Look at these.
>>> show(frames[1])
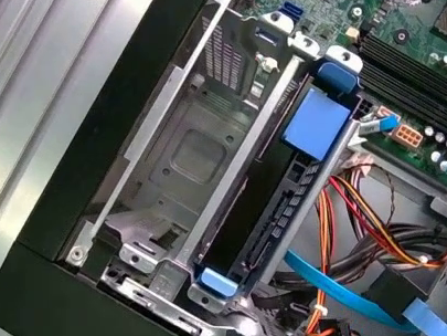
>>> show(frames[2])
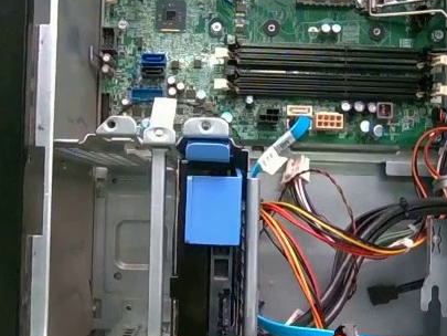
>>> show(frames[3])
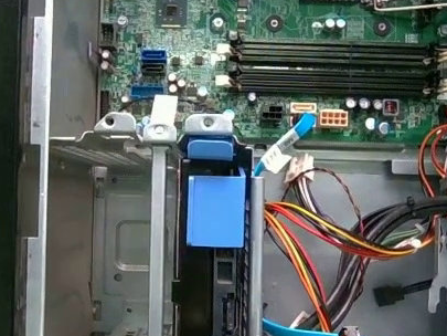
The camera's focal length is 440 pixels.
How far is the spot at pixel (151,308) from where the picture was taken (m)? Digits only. 0.160
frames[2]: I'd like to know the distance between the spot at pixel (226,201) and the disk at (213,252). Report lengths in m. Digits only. 0.021
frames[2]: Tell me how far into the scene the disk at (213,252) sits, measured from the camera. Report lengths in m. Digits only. 0.169
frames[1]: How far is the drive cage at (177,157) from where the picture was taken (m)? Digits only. 0.349
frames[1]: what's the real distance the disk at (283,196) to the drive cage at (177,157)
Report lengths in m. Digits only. 0.165
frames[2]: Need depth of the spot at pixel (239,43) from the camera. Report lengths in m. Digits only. 0.307
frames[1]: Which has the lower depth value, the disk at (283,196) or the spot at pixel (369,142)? disk at (283,196)
